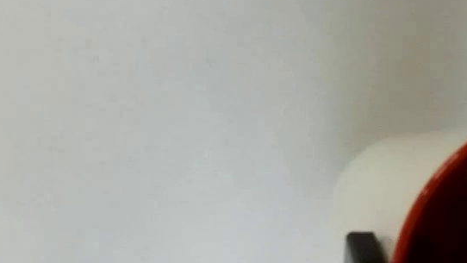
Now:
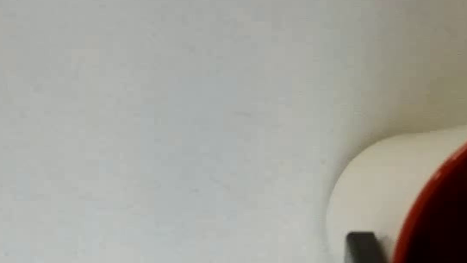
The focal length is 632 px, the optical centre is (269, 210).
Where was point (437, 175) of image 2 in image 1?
moved
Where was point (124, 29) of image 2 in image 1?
[207, 198]
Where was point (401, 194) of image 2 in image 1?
moved
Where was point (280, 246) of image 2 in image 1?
out of view
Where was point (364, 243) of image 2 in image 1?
on the gripper
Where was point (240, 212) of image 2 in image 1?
out of view
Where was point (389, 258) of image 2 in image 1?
on the gripper
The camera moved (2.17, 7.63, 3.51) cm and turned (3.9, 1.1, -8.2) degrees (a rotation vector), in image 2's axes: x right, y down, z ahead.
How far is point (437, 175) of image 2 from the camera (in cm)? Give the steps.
Match in image 1: it moved, so can't triangulate
Estimated depth ≈ 14.8 cm
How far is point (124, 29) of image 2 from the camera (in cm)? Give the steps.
Match in image 1: (207, 198)
Lens distortion: small
Corrected for the turn = (207, 198) rotated by (-3.9, -1.1, 8.2) degrees = (194, 231)
Shift in y = 231 − 29 = 202 px
Pixels from centre = 231 − 210 = 21 px
Depth = (focal length × move down − pixels from centre × move ahead) / shift = (632 × 7.63 − 21 × 3.51) / 202 = (4822.16 − 73.71) / 202 = 4748.45 / 202 = 23.5 cm
